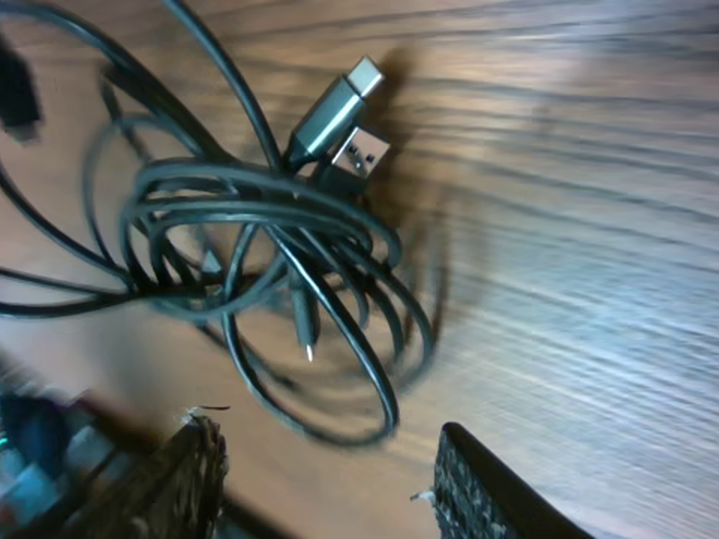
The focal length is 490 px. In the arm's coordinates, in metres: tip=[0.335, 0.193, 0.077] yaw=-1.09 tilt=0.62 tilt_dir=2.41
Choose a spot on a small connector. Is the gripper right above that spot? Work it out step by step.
Small connector: pixel (328, 120)
Spot straight below the gripper: (489, 244)
Error right in the picture ≈ -0.047 m
Error up in the picture ≈ 0.036 m
Picture right, in the arm's axes = (cos(yaw), sin(yaw)) = (cos(-1.09), sin(-1.09)) = (0.462, -0.887)
Picture up, in the arm's axes = (-sin(yaw), cos(yaw)) = (0.887, 0.462)
Move = error right · picture right + error up · picture up = -0.047 · (0.462, -0.887) + 0.036 · (0.887, 0.462) = (0.010, 0.058) m
Goal = tip + move = (0.335, 0.193) + (0.010, 0.058) = (0.345, 0.251) m
Length of the move = √(0.010² + 0.058²) = 0.059 m
Lined up (within 0.02 m)? 0.059 ≥ 0.02, so no
